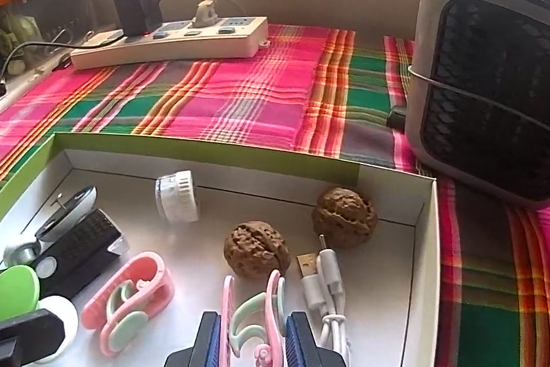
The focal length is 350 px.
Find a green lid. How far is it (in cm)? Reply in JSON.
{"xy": [10, 295], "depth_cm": 10.9}
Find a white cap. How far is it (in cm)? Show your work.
Pixel: (176, 194)
Edge pixels: (171, 173), (181, 224)
Apparent size = √((181 − 171)² + (224 − 173)²) = 52 px
Physical size ≈ 2.6 cm
Distance from the camera = focal length × physical size ÷ apparent size = 350 × 2.6 ÷ 52 = 17.5 cm
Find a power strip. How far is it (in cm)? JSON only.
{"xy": [168, 43], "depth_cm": 32.8}
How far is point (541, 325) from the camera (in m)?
0.124
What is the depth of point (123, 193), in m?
0.206
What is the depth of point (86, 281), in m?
0.158
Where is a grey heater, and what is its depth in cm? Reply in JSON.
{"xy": [506, 83], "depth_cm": 12.4}
